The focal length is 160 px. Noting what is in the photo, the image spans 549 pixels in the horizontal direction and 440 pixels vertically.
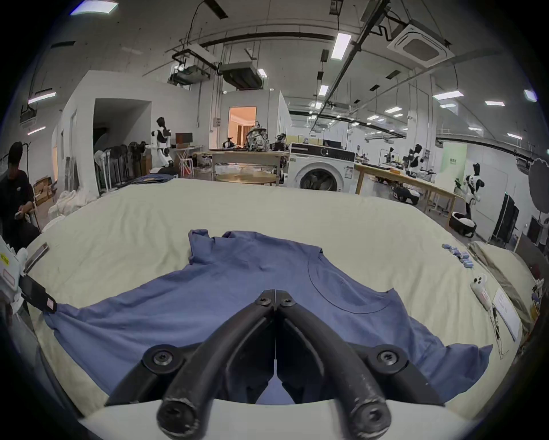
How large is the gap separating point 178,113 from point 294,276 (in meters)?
6.253

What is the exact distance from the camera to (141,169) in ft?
11.132

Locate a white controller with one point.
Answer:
(482,288)

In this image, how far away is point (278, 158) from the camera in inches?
60.27

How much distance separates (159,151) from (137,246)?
12.356ft

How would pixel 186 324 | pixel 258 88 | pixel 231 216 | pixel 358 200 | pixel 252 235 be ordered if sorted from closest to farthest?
pixel 186 324 → pixel 252 235 → pixel 231 216 → pixel 358 200 → pixel 258 88

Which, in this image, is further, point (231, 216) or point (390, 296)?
point (231, 216)

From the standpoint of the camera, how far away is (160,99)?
3.190m

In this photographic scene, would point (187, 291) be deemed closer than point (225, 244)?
Yes

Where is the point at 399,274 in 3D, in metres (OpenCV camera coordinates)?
(0.306, 0.133, 0.306)

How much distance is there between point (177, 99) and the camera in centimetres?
386.0

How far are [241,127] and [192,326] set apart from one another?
701.9 cm

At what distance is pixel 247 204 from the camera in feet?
2.126

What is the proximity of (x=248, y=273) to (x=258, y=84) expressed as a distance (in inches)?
264.01

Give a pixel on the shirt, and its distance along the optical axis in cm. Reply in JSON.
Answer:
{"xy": [236, 283], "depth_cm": 28.5}

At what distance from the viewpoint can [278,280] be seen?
11.81 inches

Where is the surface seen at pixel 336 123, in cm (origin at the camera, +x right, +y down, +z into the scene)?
(303.5, -468.6, 663.1)

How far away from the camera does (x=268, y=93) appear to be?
16.168 ft

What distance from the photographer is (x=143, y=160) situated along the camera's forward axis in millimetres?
3409
